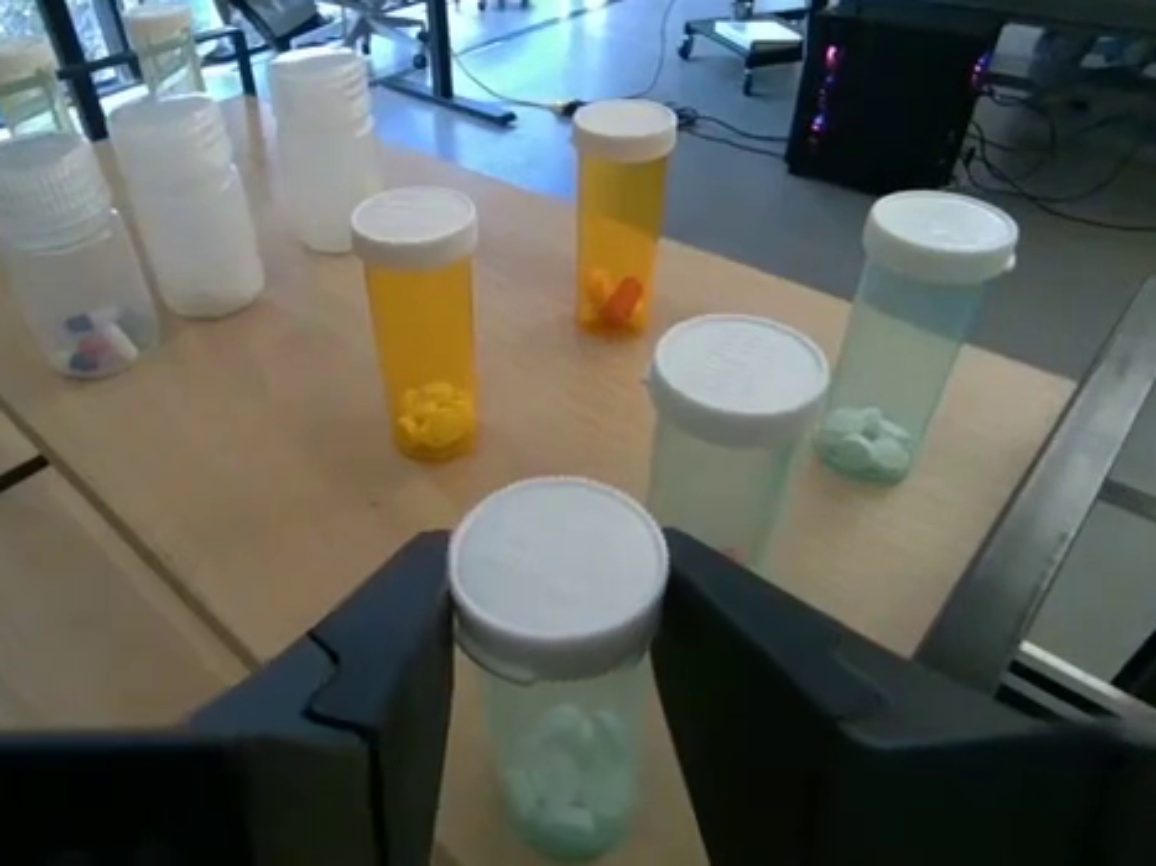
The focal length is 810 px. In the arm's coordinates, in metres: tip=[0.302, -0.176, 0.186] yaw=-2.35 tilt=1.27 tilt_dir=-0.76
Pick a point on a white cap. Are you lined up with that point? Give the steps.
White cap: at (560, 572)
Spot straight below the gripper: (560, 560)
Gap right in the image ≈ -0.001 m
Gap up in the image ≈ -0.013 m
Image right, in the arm's axes = (cos(yaw), sin(yaw)) = (cos(-2.35), sin(-2.35)) = (-0.703, -0.711)
Image up, in the arm's axes = (-sin(yaw), cos(yaw)) = (0.711, -0.703)
Move = gap right * image right + gap up * image up = -0.001 * (-0.703, -0.711) + (-0.013) * (0.711, -0.703) = (-0.009, 0.010) m
Target = tip + move = (0.302, -0.176) + (-0.009, 0.010) = (0.293, -0.166) m
Length of the move = sqrt((-0.009)^2 + 0.010^2) = 0.013 m
Lined up (within 0.02 m)? 0.013 < 0.02, so yes
